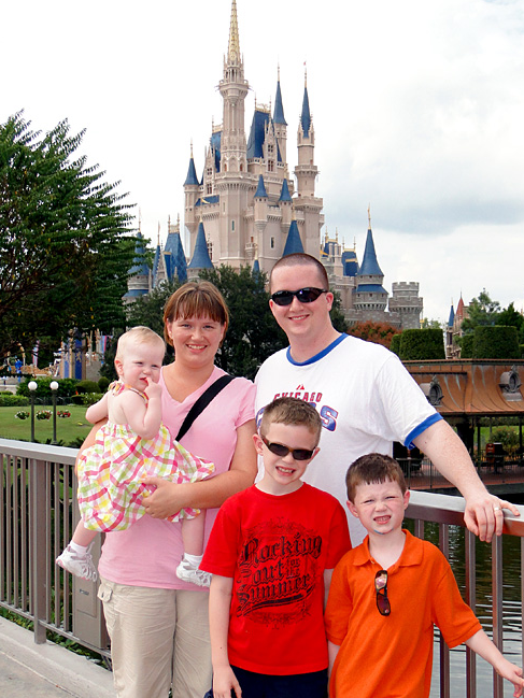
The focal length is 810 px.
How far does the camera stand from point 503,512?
2.28 meters

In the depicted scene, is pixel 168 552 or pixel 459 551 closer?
pixel 168 552

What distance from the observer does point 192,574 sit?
258cm

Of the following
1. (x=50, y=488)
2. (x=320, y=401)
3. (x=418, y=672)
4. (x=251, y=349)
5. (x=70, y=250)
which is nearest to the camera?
(x=418, y=672)

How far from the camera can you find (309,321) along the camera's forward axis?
8.91ft

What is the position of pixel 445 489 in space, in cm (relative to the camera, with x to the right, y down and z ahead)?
(626, 480, 2744)

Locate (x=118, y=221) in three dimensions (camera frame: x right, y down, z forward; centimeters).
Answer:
(-326, -291, 1864)

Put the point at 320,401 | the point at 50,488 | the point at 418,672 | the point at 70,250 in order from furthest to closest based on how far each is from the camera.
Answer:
1. the point at 70,250
2. the point at 50,488
3. the point at 320,401
4. the point at 418,672

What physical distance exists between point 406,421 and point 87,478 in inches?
43.0

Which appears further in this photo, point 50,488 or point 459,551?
point 459,551

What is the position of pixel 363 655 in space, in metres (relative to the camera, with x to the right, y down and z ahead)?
(0.28, 0.85, 2.22)

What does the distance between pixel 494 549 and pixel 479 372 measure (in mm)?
27683

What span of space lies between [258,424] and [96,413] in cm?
62

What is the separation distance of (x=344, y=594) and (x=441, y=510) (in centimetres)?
43

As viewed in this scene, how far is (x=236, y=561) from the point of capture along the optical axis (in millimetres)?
2437

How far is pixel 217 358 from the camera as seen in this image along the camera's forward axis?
47.4 m

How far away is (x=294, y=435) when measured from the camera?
234 centimetres

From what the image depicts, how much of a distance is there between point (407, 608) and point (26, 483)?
3.06m

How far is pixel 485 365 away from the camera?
96.8ft

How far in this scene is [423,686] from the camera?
2.24 meters

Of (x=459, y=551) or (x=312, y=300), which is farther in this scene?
(x=459, y=551)

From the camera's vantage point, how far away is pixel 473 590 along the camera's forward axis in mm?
2529

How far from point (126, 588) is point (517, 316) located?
64.7 m
